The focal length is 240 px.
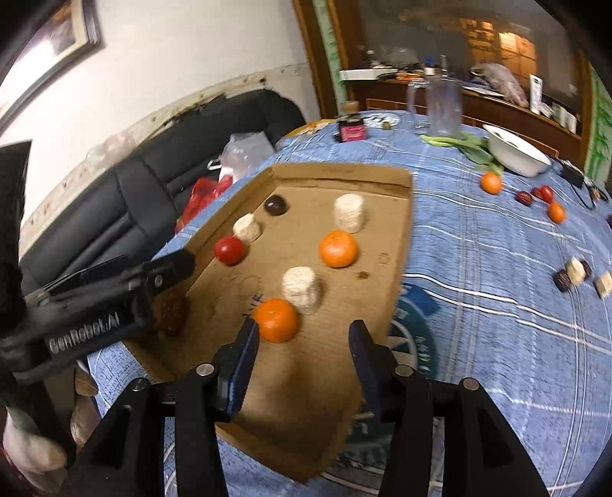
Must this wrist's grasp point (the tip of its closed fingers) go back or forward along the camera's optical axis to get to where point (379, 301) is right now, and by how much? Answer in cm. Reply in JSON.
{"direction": "forward", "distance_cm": 5.2}

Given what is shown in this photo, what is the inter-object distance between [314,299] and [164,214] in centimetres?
95.2

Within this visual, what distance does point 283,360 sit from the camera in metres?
0.162

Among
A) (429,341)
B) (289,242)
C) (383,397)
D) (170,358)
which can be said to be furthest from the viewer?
(289,242)

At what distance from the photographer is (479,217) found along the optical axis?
21.9cm

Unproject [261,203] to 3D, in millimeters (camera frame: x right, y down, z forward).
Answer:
(-57, -86, 322)

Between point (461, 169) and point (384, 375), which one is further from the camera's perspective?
point (461, 169)

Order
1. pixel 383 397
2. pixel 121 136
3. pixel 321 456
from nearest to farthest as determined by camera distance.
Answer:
pixel 383 397
pixel 321 456
pixel 121 136

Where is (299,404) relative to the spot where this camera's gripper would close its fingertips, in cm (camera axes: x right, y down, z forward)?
(-0.3, 5.8, 0.8)

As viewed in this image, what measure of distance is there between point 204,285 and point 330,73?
1.544 m

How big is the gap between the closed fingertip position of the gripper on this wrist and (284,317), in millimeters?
33

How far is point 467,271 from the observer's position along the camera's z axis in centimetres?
17.8

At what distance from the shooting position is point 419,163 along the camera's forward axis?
1.052 ft

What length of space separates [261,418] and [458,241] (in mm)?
240

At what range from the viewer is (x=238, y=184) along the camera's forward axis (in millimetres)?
368

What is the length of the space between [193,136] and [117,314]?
1.125 m

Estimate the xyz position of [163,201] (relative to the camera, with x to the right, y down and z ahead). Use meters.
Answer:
(-0.601, -0.271, 0.866)

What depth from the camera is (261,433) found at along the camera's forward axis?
0.416 ft

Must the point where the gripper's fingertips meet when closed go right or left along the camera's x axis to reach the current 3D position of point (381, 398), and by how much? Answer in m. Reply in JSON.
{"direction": "right", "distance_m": 0.025}

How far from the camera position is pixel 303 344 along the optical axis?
0.168 meters

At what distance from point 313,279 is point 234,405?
0.114 meters

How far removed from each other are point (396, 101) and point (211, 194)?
0.930 meters

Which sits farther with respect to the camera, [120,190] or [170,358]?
[120,190]

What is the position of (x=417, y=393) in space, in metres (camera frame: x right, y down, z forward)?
(0.037, 0.041, 0.060)

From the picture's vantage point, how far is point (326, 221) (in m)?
0.259

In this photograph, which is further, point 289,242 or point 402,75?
point 402,75

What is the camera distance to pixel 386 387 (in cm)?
6.8
